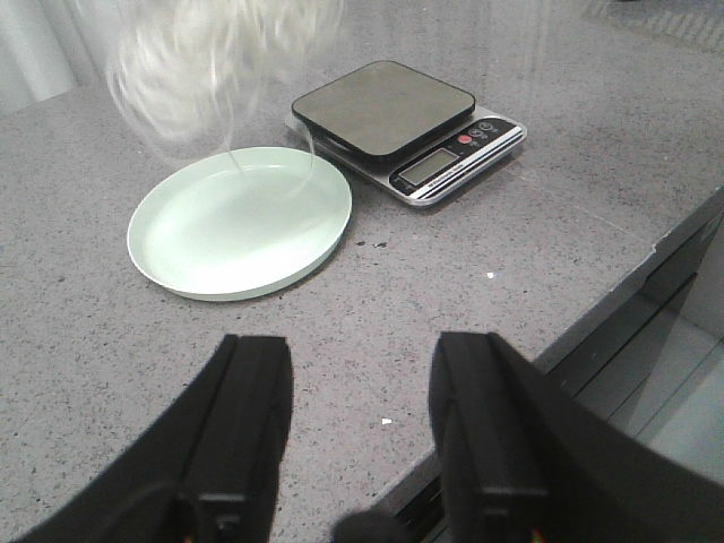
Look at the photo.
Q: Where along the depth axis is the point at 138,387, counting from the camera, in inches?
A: about 14.3 in
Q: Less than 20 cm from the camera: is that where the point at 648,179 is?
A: no
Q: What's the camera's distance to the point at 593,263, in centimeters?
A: about 40.5 cm
